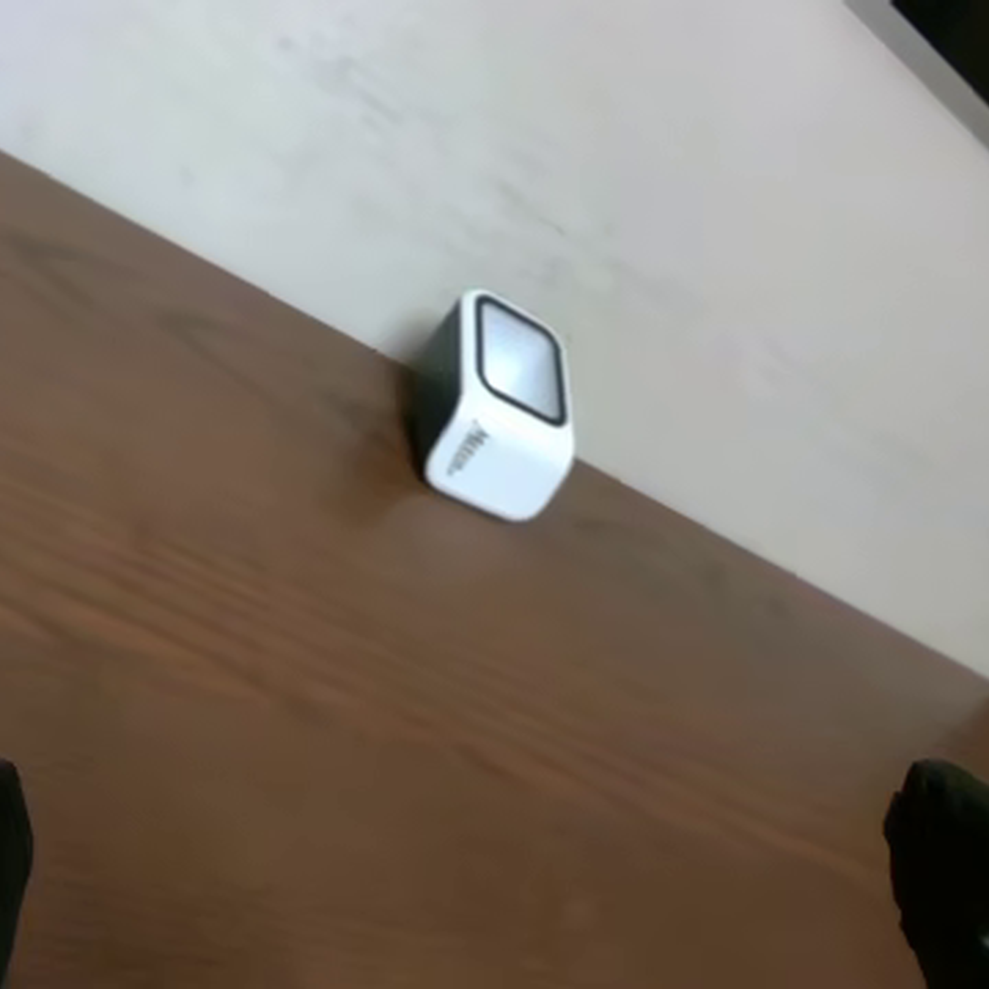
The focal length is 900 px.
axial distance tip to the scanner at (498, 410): 42 cm
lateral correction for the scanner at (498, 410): right
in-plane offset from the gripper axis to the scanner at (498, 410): right 3 cm / down 11 cm
